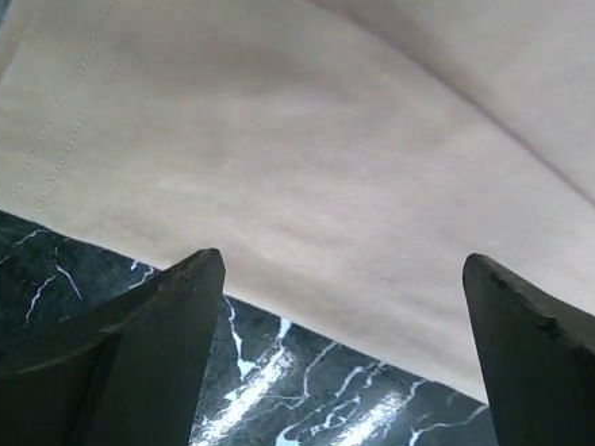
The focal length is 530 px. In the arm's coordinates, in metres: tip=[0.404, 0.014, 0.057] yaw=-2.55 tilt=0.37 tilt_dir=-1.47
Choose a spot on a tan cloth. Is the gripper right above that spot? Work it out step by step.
Tan cloth: at (352, 79)
Spot straight below the gripper: (322, 189)
Offset right in the image ≈ 0.010 m
Offset up in the image ≈ 0.039 m
Image right, in the arm's axes = (cos(yaw), sin(yaw)) = (cos(-2.55), sin(-2.55)) = (-0.830, -0.558)
Image up, in the arm's axes = (-sin(yaw), cos(yaw)) = (0.558, -0.830)
Move = offset right × image right + offset up × image up = 0.010 × (-0.830, -0.558) + 0.039 × (0.558, -0.830) = (0.013, -0.038) m
Target = tip + move = (0.404, 0.014) + (0.013, -0.038) = (0.417, -0.024) m
Distance to move = √(0.013² + (-0.038)²) = 0.040 m
Lined up (within 0.02 m)? 0.040 ≥ 0.02, so no
